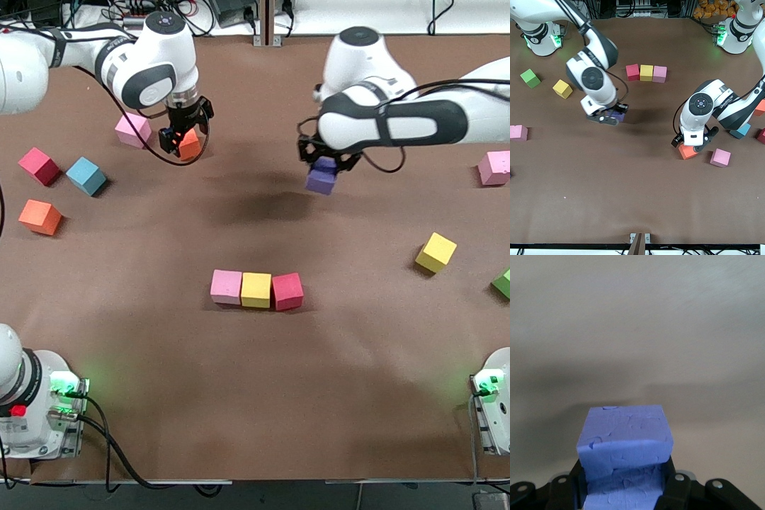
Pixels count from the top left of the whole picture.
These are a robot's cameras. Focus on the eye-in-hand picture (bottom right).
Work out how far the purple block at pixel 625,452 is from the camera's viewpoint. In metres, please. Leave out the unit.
0.126

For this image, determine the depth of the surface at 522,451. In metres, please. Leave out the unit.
0.286

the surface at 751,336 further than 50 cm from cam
No.

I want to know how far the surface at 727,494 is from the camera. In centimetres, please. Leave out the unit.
9.7

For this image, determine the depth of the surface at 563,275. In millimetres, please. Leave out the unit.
226

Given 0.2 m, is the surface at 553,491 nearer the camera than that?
Yes.

